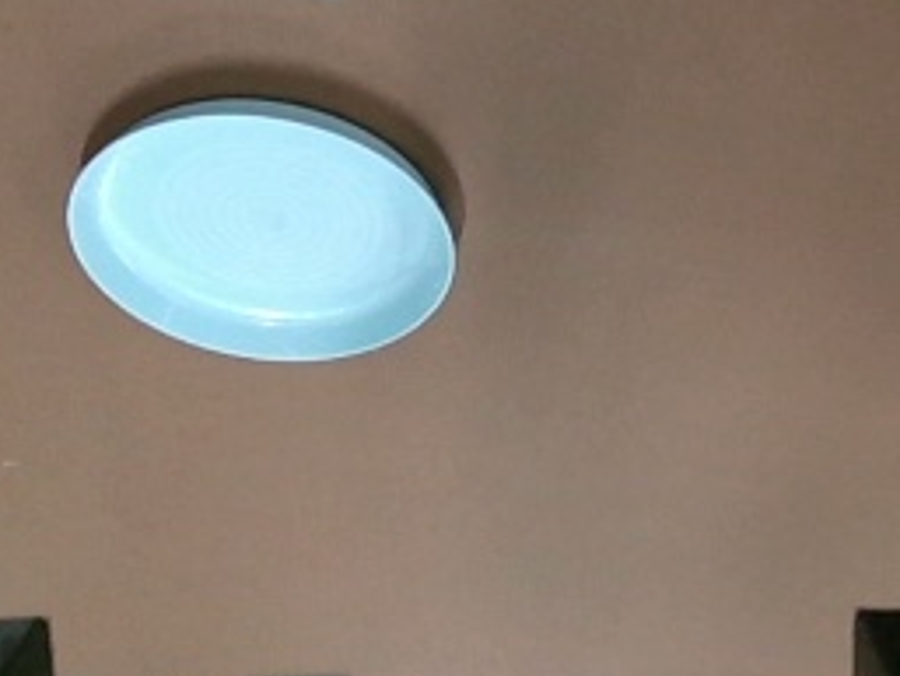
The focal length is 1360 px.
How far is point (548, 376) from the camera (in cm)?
77.4
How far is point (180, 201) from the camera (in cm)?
66.0
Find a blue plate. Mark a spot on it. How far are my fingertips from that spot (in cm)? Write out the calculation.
Where the fingertips would meet: pixel (453, 639), depth ~ 16.4 cm
Blue plate: pixel (260, 229), depth ~ 67.7 cm
Forward = object depth - fingertip depth = 67.7 - 16.4 = 51.3 cm
Right of the fingertips ~ -13.0 cm
Down from the fingertips ~ -1.8 cm
Straight-line distance = sqrt(forward**2 + right**2 + down**2) = sqrt(51.3**2 + (-13.0)**2 + (-1.8)**2) = 53.0 cm
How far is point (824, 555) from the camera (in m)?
0.93
